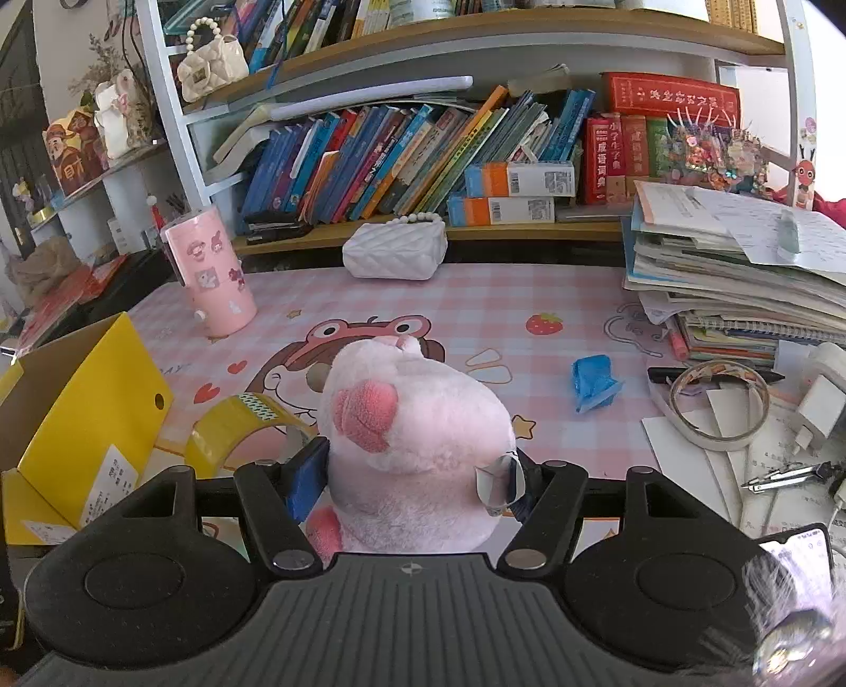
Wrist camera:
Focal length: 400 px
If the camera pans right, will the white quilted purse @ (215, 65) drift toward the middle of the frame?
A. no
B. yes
A. no

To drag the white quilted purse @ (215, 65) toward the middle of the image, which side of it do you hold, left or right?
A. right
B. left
A. right

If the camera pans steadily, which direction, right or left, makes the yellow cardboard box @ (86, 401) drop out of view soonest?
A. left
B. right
B. right

